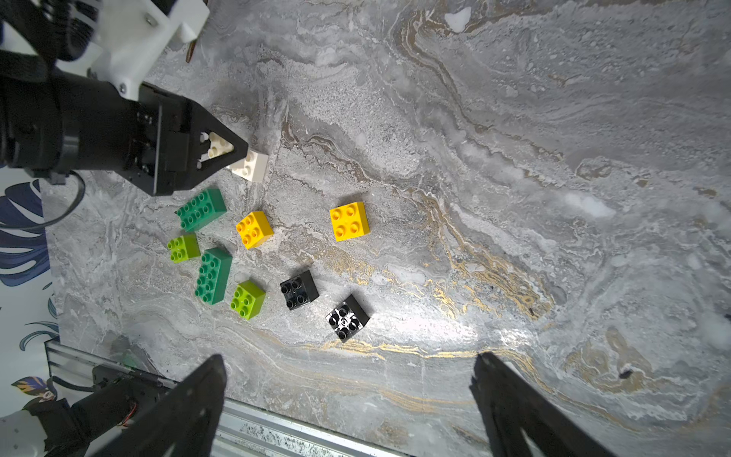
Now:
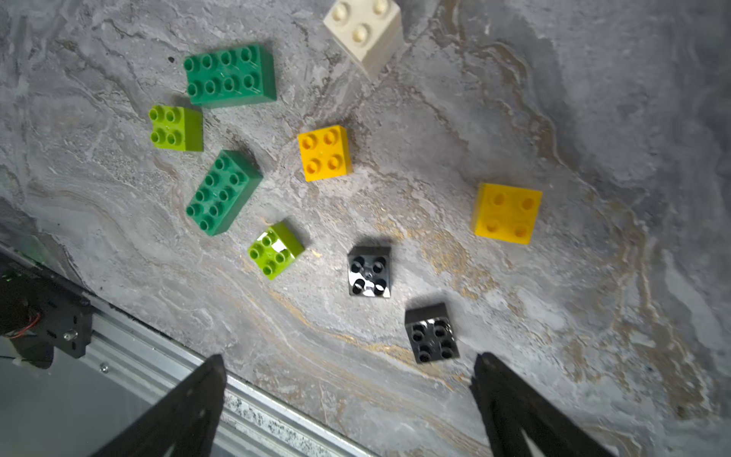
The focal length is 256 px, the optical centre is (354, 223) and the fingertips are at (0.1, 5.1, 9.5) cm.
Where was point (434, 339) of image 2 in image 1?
[344, 320]
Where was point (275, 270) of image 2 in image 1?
[247, 312]
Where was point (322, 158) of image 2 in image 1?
[249, 233]
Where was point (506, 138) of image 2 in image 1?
[339, 179]
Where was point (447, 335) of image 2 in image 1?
[349, 314]
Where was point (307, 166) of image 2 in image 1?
[243, 240]
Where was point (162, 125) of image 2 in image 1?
[174, 249]
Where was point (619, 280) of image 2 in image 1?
[438, 233]
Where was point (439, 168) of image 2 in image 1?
[314, 211]
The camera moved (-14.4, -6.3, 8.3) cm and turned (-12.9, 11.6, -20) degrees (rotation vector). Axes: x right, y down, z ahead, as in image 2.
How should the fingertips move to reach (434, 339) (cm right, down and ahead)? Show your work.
Match in image 1: (344, 320)
Lens distortion: small
Without the rotation = (344, 320) rotated by (12.9, -11.6, 20) degrees = (271, 244)
Shift in x = 271 - 434 = -163 px
Pixels from centre = 271 - 354 = -83 px
Depth = (focal length * move right - pixels from centre * move ahead) / shift = (256 * (-14.4) - (-83) * 8.3) / (-163) = (-3686.4 - (-688.9)) / (-163) = -2997.5 / (-163) = 18.4 cm
Right of the camera ~ 5.7 cm
Down from the camera ~ 7.8 cm
Offset = (right, down, depth) - fingertips = (5.7, 7.8, 18.4) - (0.1, 5.1, 9.5) = (5.6, 2.7, 8.9) cm
Between the fingers? no
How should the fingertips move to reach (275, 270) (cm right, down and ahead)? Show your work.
Match in image 1: (247, 312)
Lens distortion: small
Without the rotation = (247, 312) rotated by (12.9, -11.6, 20) degrees = (169, 205)
Shift in x = 169 - 275 = -106 px
Pixels from centre = 169 - 354 = -185 px
Depth = (focal length * move right - pixels from centre * move ahead) / shift = (256 * (-14.4) - (-185) * 8.3) / (-106) = (-3686.4 - (-1535.5)) / (-106) = -2150.9 / (-106) = 20.3 cm
Right of the camera ~ -6.3 cm
Down from the camera ~ 3.5 cm
Offset = (right, down, depth) - fingertips = (-6.3, 3.5, 20.3) - (0.1, 5.1, 9.5) = (-6.4, -1.6, 10.8) cm
Between the fingers? no
